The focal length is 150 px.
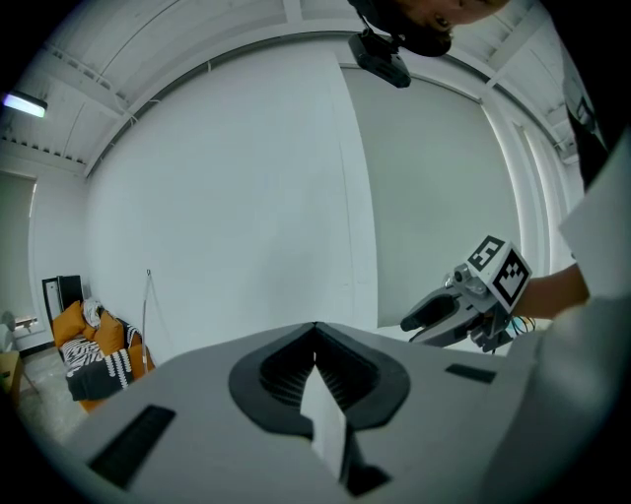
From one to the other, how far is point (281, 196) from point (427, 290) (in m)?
0.90

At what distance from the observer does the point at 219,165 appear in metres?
0.56

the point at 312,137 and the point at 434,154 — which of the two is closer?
the point at 312,137

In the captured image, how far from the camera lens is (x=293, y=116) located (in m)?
0.54

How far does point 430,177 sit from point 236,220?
1044 millimetres

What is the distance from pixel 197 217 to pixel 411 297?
3.795 feet

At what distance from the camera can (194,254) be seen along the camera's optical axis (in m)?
0.57

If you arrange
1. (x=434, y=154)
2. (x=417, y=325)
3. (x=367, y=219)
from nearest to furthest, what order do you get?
(x=417, y=325)
(x=367, y=219)
(x=434, y=154)

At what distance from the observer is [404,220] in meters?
0.70

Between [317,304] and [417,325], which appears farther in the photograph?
[317,304]

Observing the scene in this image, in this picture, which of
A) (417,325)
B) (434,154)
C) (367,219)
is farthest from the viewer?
(434,154)

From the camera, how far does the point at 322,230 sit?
1.748 feet

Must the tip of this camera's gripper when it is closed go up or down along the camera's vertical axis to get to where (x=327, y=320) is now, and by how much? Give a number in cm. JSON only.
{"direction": "down", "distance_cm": 21.3}

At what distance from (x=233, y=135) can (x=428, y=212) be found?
1.09 meters

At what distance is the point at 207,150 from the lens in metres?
0.56

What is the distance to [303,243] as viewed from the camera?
53.8 centimetres

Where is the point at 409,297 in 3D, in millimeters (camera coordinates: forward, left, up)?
(716, -521, -259)

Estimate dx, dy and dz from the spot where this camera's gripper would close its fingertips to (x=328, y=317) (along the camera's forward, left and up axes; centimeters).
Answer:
(42.6, -4.5, -20.1)

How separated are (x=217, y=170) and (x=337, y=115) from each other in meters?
0.60

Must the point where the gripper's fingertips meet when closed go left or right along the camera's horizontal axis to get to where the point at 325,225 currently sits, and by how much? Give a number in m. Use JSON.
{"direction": "right", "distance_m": 0.032}

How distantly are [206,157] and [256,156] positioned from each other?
29.1 centimetres

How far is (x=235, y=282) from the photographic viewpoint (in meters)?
0.56

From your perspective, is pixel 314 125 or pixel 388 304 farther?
pixel 388 304

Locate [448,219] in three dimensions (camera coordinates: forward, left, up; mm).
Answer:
(685, -777, 187)

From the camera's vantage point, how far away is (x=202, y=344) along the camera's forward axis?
579 mm

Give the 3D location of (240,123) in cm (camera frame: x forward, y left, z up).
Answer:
(55.1, 36.9, 63.1)

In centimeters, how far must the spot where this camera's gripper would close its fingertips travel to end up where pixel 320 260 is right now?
42.6
